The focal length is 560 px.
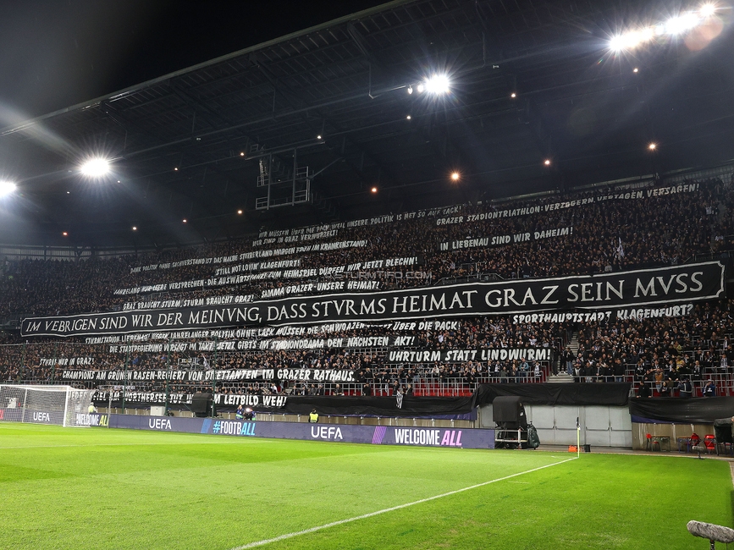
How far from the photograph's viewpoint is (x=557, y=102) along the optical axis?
29.3 m

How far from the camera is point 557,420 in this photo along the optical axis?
997 inches

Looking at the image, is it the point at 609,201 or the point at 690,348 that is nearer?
the point at 690,348

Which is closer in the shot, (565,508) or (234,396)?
(565,508)

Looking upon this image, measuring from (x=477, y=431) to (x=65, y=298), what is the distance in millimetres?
40833

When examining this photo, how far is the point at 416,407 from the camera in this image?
27.0 m

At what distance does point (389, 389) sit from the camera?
29.2m

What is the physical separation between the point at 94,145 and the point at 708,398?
3596cm

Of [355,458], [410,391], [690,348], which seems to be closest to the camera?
[355,458]

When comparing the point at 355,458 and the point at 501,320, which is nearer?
the point at 355,458

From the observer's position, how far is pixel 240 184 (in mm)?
42471

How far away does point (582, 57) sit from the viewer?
80.6ft

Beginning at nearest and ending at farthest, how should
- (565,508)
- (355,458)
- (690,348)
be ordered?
(565,508) < (355,458) < (690,348)

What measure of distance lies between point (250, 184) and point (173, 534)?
38.2m

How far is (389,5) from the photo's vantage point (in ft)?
72.6

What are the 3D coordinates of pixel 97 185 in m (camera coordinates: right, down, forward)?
(-20.53, -6.81, 43.37)

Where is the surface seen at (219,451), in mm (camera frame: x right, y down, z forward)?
(-4293, 5151, 16505)

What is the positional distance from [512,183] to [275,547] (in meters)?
34.8

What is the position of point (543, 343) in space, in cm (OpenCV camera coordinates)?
(840, 329, 2663)

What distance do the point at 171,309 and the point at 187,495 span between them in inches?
1313

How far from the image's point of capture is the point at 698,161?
32.3 meters

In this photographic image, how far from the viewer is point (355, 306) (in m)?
32.9

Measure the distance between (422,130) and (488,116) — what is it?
13.0 feet
